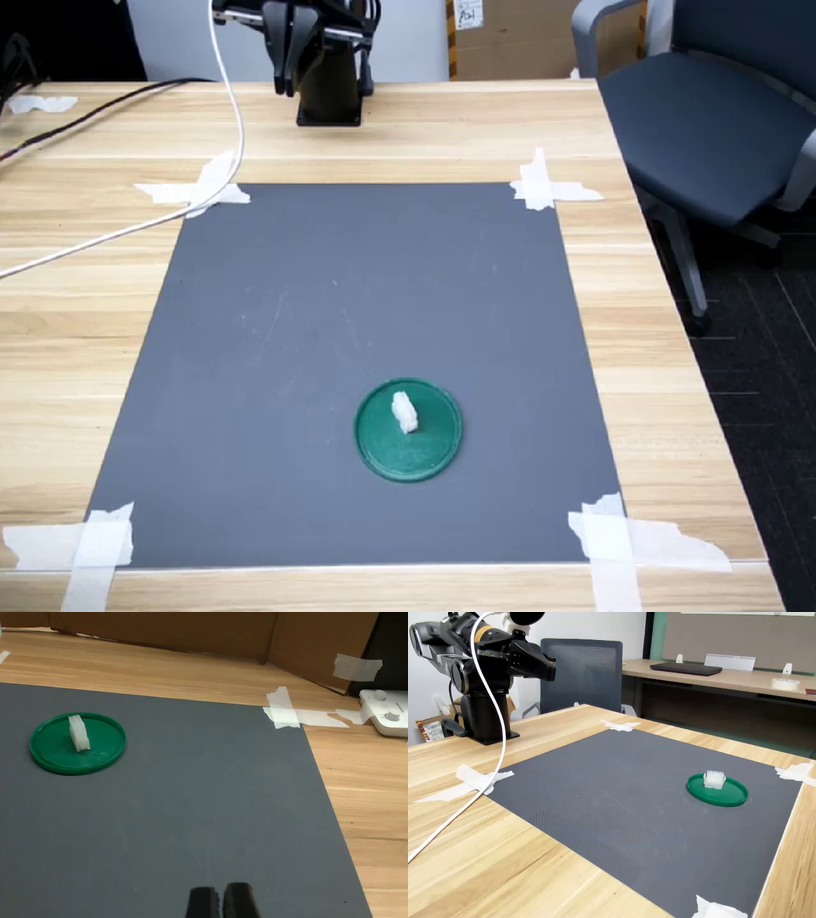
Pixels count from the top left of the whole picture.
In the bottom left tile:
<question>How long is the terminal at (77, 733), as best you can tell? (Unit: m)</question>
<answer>0.035</answer>
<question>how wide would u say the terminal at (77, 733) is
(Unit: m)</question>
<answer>0.014</answer>
